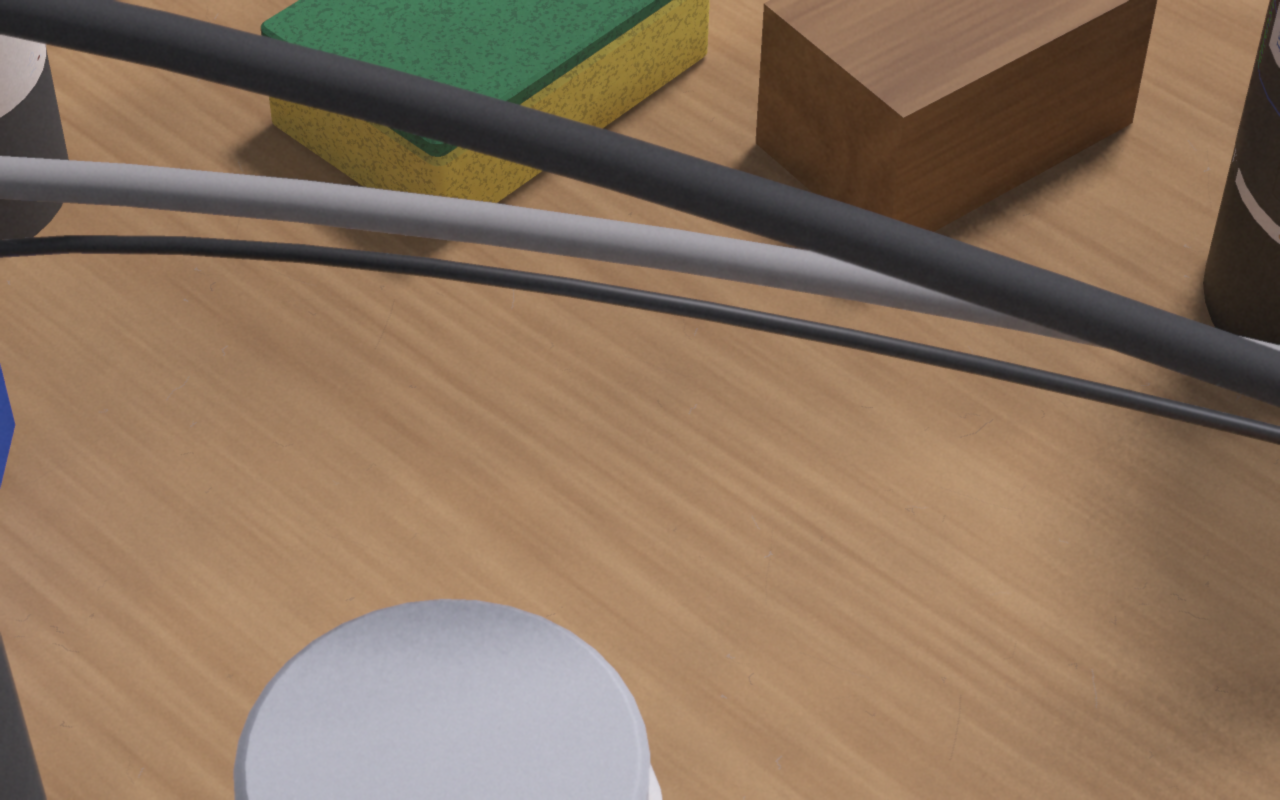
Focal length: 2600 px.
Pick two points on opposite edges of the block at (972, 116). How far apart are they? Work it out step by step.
Real span: about 9.7 cm
Edges: (757, 116), (1133, 116)
Span in the image = 1133 - 757 = 376 px
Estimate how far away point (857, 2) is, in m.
0.629
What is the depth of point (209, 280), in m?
0.626
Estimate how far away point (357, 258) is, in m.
0.424
